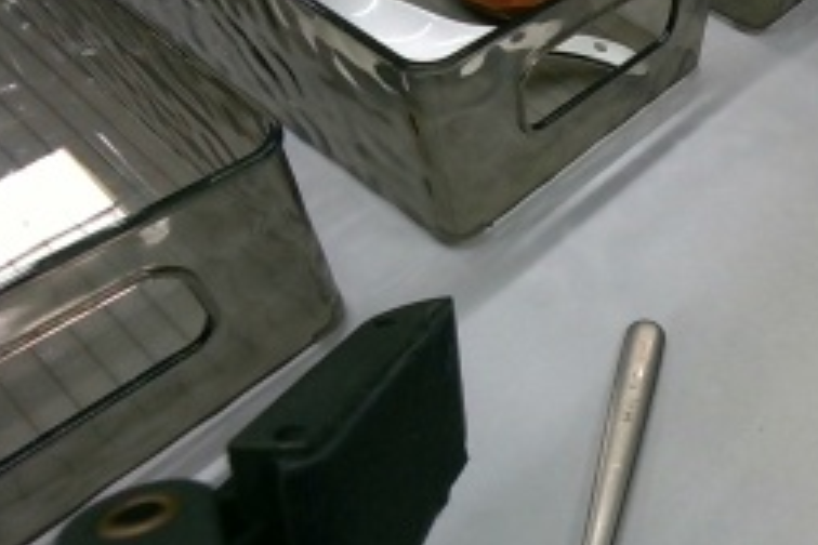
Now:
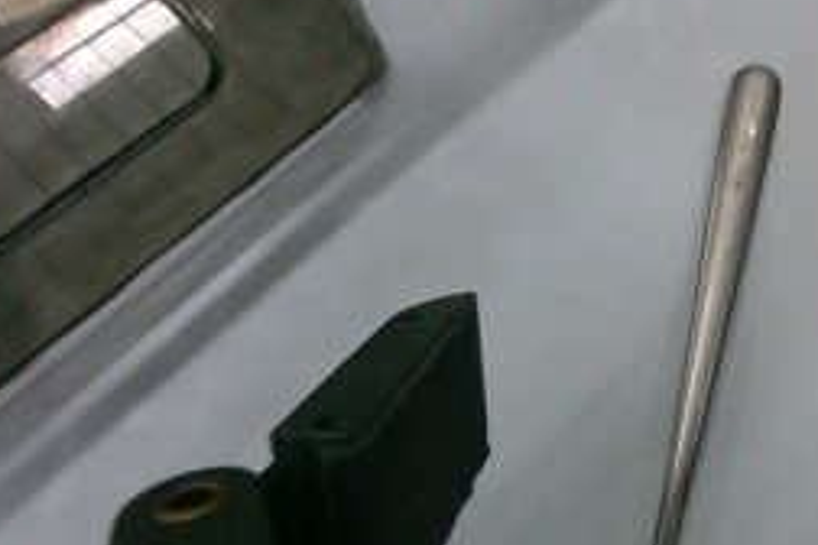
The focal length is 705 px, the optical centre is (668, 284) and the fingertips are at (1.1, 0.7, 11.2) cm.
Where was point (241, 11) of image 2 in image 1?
[240, 283]
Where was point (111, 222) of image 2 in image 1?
[87, 449]
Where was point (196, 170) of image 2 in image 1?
[170, 403]
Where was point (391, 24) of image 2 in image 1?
[352, 283]
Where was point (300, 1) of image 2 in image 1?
[286, 273]
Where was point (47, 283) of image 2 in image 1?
[18, 502]
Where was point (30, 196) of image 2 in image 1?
[24, 432]
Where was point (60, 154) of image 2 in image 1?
[58, 398]
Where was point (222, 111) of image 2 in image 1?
[205, 357]
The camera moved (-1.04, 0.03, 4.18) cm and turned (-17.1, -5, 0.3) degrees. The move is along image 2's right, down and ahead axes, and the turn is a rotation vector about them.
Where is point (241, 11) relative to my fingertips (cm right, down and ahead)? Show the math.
Same point in image 1: (240, 283)
Lens distortion: small
Corrected for the turn = (240, 283) rotated by (17.1, 5, -0.3) degrees = (303, 73)
Shift in x = 303 − 241 = 62 px
Pixels from centre = 303 − 668 = -365 px
Depth = (focal length × move right − pixels from centre × move ahead) ÷ shift = (705 × (-1.04) − (-365) × 4.18) ÷ 62 = (-733.2 − (-1525.7)) ÷ 62 = 792.5 ÷ 62 = 12.8 cm
Right of the camera = (x − centre x) × depth ÷ focal length = (241 − 668) × 12.8 ÷ 705 = -7.8 cm
Down from the camera = (y − centre y) × depth ÷ focal length = (11 − 284) × 12.8 ÷ 705 = -5.0 cm
Offset = (right, down, depth) − fingertips = (-7.8, -5.0, 12.8) − (1.1, 0.7, 11.2) = (-8.9, -5.7, 1.6) cm
Between the fingers? no
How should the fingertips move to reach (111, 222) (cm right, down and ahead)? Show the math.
Same point in image 1: (87, 449)
Lens distortion: small
Corrected for the turn = (87, 449) rotated by (17.1, 5, -0.3) degrees = (196, 235)
Shift in x = 196 − 111 = 85 px
Pixels from centre = 196 − 668 = -472 px
Depth = (focal length × move right − pixels from centre × move ahead) ÷ shift = (705 × (-1.04) − (-472) × 4.18) ÷ 85 = (-733.2 − (-1972.96)) ÷ 85 = 1239.76 ÷ 85 = 14.6 cm
Right of the camera ≈ -11.7 cm
Down from the camera ≈ -1.3 cm
Offset = (right, down, depth) − fingertips = (-11.7, -1.3, 14.6) − (1.1, 0.7, 11.2) = (-12.8, -2.0, 3.4) cm
Between the fingers? no
